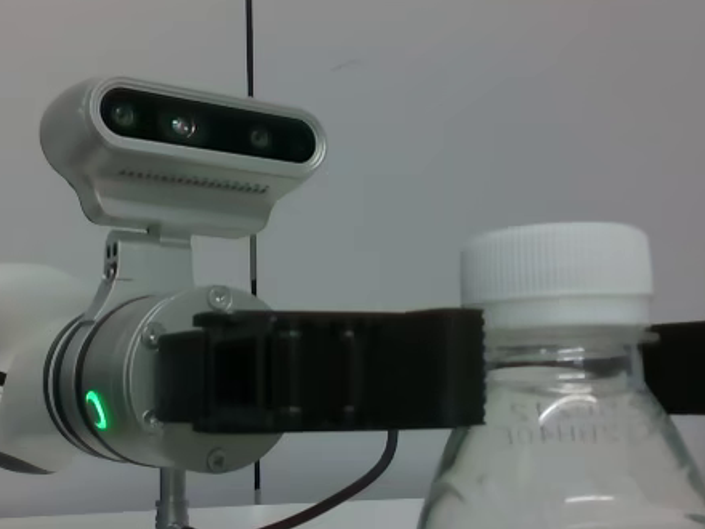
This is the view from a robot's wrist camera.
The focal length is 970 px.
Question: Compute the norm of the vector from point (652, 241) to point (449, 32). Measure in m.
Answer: Approximately 0.215 m.

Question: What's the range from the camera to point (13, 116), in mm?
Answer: Approximately 659 mm.

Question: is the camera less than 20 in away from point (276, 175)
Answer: Yes.

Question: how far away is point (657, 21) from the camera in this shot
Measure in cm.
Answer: Approximately 69.0 cm.

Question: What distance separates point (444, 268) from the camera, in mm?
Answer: Approximately 718 mm.

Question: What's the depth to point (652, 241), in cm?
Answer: Approximately 72.7 cm.

